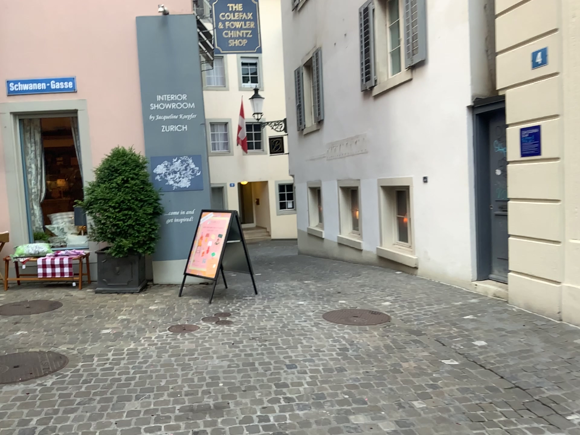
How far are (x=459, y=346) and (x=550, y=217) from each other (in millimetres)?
1606

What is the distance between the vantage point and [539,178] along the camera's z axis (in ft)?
15.6

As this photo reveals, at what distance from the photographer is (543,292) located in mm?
4609

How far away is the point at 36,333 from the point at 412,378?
10.9 ft

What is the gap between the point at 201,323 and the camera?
464cm

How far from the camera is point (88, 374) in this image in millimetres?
3395

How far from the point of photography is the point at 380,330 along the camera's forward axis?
4.42 m

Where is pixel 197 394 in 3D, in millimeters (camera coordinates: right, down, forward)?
(-557, 1117, 3062)

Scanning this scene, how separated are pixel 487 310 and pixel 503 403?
212 centimetres

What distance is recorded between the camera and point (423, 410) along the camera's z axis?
9.41 ft

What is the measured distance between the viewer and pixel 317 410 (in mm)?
2859

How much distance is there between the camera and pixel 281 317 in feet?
16.0

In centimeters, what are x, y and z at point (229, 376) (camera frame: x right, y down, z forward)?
(-39, 110, 335)

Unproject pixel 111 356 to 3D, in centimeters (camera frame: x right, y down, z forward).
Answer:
(-135, 107, 377)

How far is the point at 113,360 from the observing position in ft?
12.0
